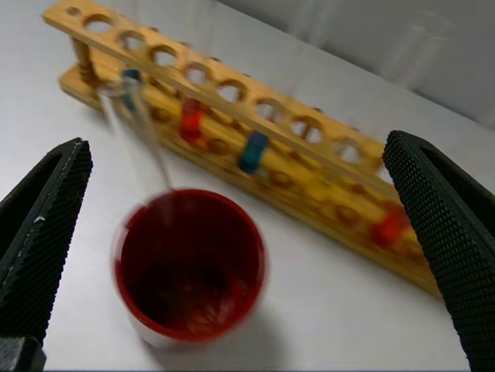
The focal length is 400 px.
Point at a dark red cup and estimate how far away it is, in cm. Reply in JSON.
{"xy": [189, 254], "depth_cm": 27.6}
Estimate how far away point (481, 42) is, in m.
0.362
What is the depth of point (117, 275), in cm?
19.2
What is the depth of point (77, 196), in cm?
11.2
